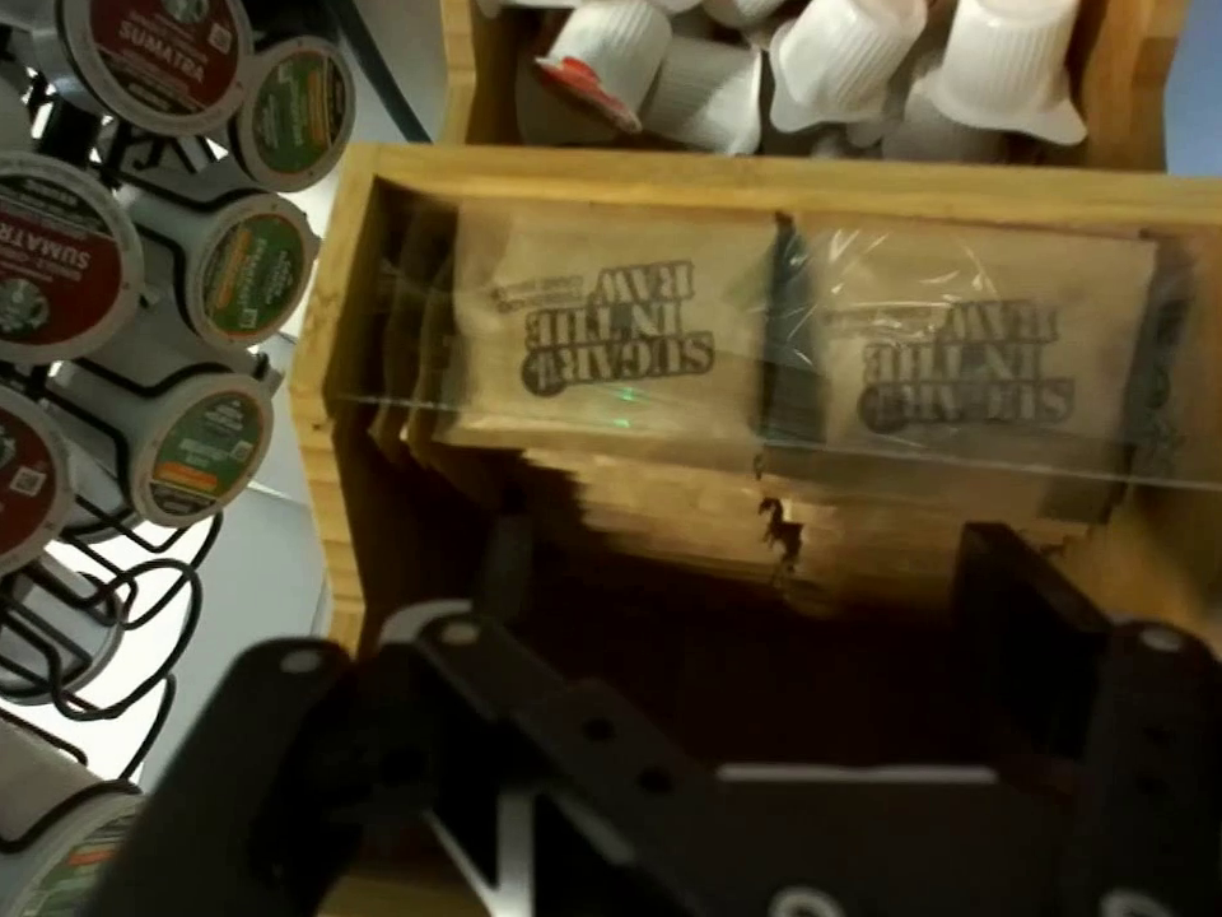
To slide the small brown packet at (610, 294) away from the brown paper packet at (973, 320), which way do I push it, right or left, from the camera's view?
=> left
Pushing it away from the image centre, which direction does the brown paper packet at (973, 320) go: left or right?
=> right
